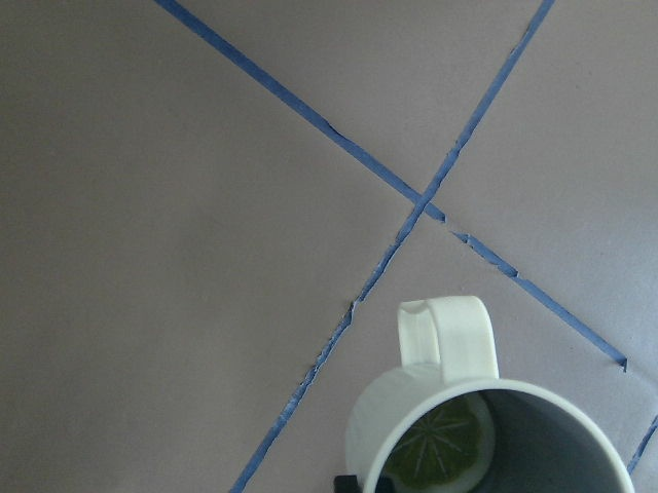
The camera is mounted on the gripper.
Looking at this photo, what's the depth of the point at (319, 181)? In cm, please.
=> Approx. 39.6 cm.
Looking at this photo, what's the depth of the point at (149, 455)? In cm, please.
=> Approx. 38.0 cm.
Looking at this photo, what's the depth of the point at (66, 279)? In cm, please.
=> Approx. 35.0 cm.
